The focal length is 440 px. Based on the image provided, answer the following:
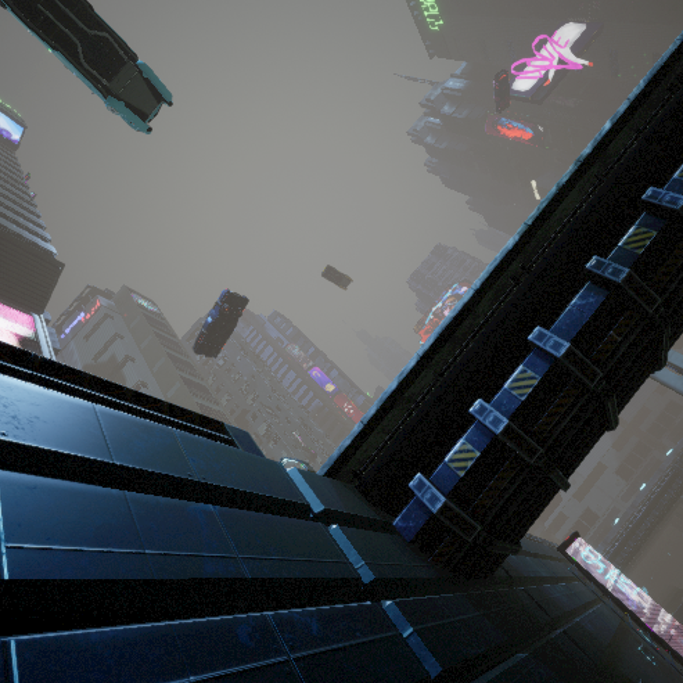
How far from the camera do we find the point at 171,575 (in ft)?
8.87

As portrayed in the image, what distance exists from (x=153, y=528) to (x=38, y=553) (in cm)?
74

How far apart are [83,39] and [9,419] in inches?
539

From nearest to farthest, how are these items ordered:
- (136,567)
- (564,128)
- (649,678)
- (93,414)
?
(136,567) < (93,414) < (649,678) < (564,128)

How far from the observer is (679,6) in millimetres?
45678

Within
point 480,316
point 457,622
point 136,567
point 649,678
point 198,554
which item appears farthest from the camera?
point 649,678

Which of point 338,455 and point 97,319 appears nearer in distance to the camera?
point 338,455

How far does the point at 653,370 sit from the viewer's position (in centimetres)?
726

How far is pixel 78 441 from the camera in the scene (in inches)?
125

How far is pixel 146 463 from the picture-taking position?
3487 mm

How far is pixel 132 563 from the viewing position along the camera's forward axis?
259 centimetres

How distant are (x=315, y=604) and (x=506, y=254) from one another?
495cm

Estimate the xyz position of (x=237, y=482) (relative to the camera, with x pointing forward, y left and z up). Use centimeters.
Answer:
(423, 92, -128)

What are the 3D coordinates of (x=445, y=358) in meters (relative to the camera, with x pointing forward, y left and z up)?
(6.88, -1.67, -0.25)

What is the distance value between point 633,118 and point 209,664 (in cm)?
845

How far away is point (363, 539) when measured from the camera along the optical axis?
5162 millimetres

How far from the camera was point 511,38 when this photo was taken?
220 feet

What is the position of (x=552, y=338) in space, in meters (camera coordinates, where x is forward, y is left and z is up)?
(5.92, -2.94, 0.04)

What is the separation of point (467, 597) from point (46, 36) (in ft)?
51.6

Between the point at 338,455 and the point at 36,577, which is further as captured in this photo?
the point at 338,455

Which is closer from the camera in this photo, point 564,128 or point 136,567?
point 136,567

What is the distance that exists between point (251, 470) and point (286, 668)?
2.13 m

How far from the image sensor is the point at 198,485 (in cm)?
378
